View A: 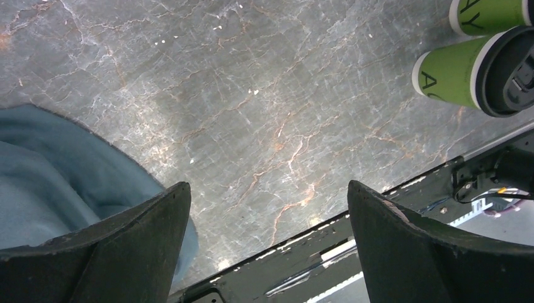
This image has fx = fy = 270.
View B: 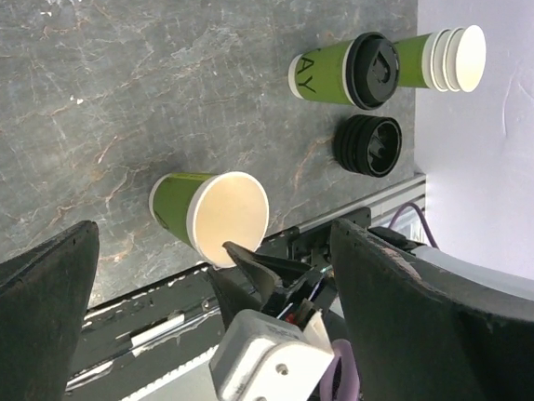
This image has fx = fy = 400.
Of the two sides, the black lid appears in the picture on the right.
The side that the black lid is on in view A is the right.
